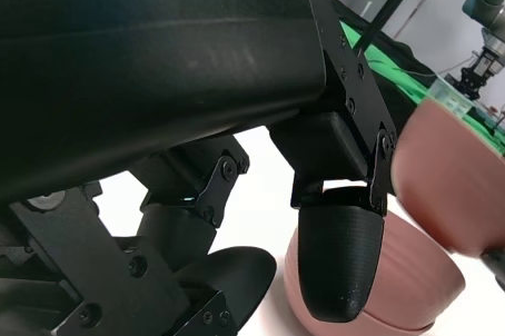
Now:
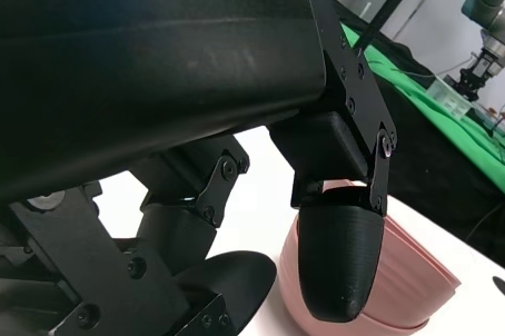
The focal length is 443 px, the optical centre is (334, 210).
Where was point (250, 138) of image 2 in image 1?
[250, 138]
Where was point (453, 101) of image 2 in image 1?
[454, 100]
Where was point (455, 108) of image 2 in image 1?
[456, 107]
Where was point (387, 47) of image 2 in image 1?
[388, 46]
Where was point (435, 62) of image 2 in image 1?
[436, 61]
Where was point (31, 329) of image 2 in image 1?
on the gripper
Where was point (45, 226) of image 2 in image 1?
on the gripper
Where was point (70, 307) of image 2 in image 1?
on the gripper
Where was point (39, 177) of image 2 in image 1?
on the gripper
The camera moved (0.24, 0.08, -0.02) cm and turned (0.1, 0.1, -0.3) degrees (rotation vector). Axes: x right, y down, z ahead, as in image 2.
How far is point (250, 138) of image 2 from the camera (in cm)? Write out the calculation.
Match in image 1: (250, 138)
Lens distortion: small
Without the rotation = (250, 138) rotated by (-0.1, -0.1, 0.3) degrees = (250, 138)
Parallax in x = 250 - 250 = 0 px, too small to triangulate
Estimated depth ≈ 52.2 cm
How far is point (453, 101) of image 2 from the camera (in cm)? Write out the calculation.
Match in image 1: (454, 100)
Lens distortion: small
Without the rotation = (454, 100) rotated by (-0.1, -0.1, 0.3) degrees = (454, 101)
Parallax in x = 454 - 453 = 1 px, too small to triangulate
Estimated depth ≈ 109.7 cm
